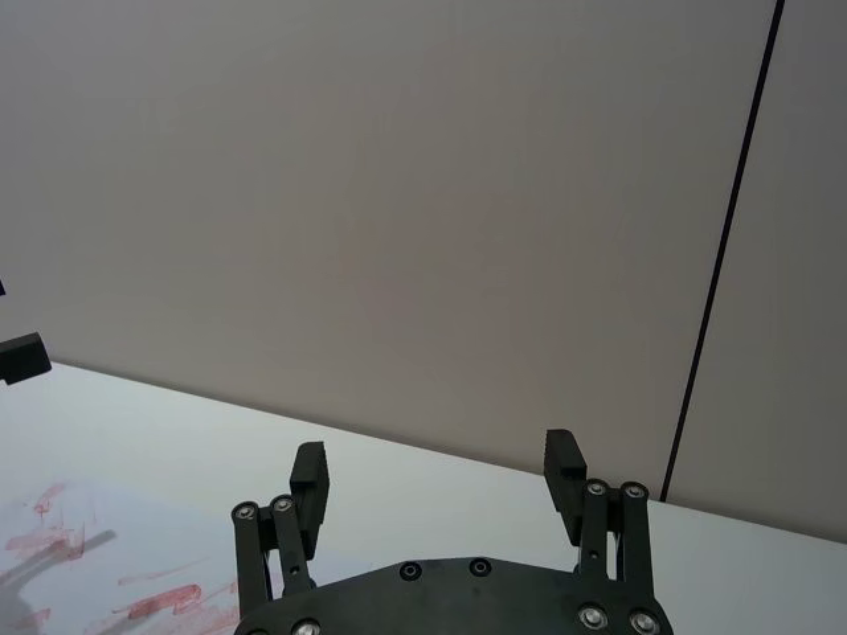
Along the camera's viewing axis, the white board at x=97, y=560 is 14 in out.
